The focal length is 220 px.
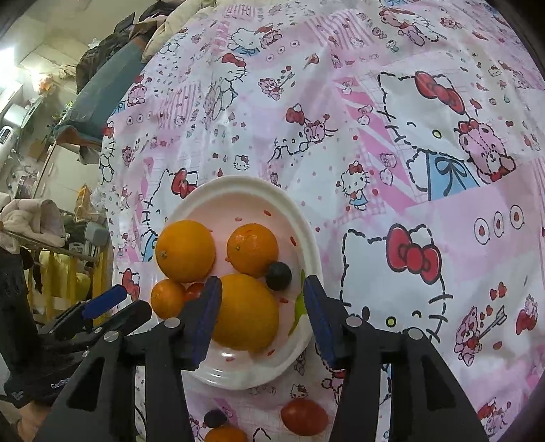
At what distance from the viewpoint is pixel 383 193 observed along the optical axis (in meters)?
0.14

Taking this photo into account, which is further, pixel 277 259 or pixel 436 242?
pixel 277 259

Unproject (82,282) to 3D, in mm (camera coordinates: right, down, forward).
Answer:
(-1499, 482, 1162)

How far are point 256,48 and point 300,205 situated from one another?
304mm

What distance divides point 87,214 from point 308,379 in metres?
2.17

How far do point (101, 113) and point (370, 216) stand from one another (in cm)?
54.4

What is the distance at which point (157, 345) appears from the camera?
59 millimetres

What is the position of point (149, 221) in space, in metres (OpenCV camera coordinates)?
(-0.169, 0.000, 0.263)

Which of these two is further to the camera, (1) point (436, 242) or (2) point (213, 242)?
(2) point (213, 242)

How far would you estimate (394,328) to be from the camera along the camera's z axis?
0.11 meters

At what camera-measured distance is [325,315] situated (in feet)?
0.28

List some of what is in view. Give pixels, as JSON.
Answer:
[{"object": "dark grape", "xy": [215, 417]}]

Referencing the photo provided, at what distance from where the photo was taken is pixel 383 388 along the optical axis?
4.03 inches

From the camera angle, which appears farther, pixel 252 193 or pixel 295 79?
pixel 295 79

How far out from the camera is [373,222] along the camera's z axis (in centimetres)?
14.0

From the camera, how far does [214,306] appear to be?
0.10 meters

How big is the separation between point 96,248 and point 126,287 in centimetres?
180.6

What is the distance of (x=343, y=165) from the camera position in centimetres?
16.6
